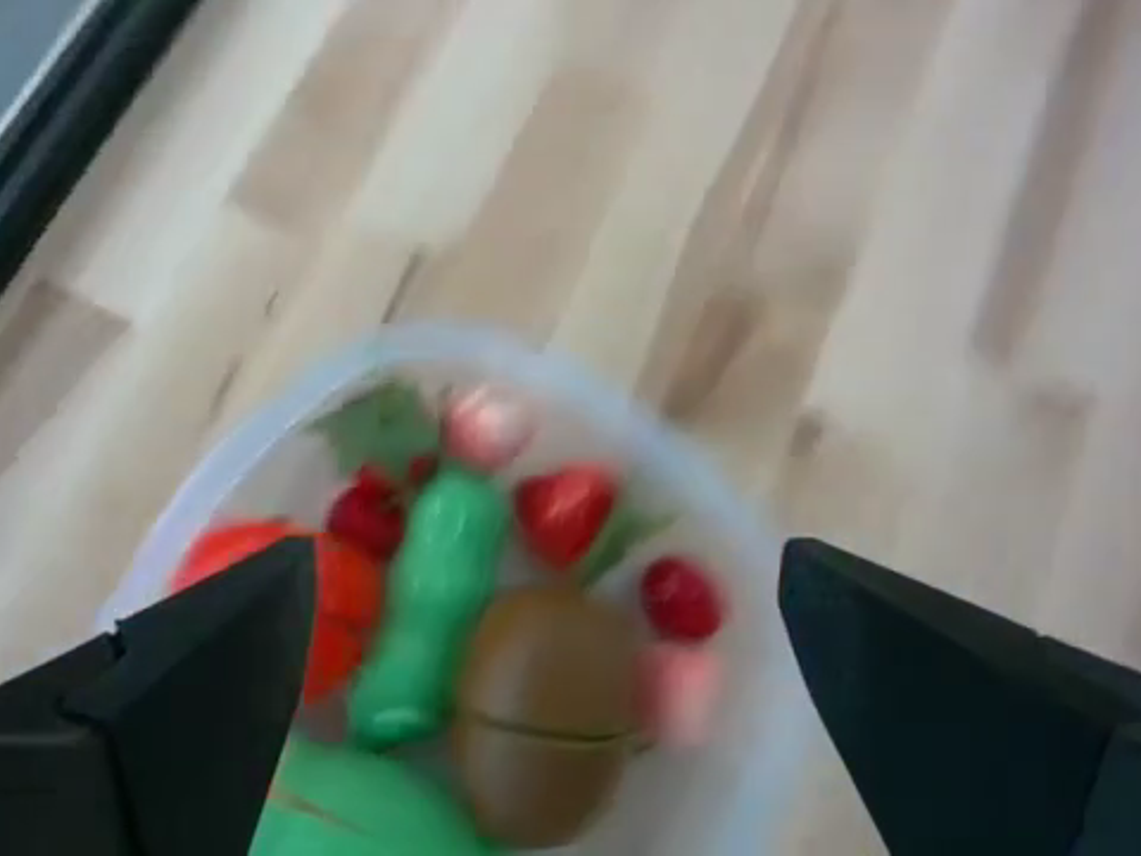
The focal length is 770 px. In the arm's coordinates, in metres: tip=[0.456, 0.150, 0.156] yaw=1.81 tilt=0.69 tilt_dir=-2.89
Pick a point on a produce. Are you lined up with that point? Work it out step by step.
Produce: at (464, 621)
Going straight down, the gripper lands at: (528, 631)
Gap right in the picture ~ -0.017 m
Gap up in the picture ~ 0.004 m
Picture right, in the arm's axes = (cos(yaw), sin(yaw)) = (cos(1.81), sin(1.81)) = (-0.237, 0.972)
Picture up, in the arm's axes = (-sin(yaw), cos(yaw)) = (-0.972, -0.237)
Move = gap right * picture right + gap up * picture up = -0.017 * (-0.237, 0.972) + 0.004 * (-0.972, -0.237) = (0.000, -0.017) m
New position = tip + move = (0.456, 0.150) + (0.000, -0.017) = (0.456, 0.133) m
Length of the move = sqrt(0.000**2 + (-0.017)**2) = 0.017 m
Lined up (within 0.02 m)? 0.017 < 0.02, so yes
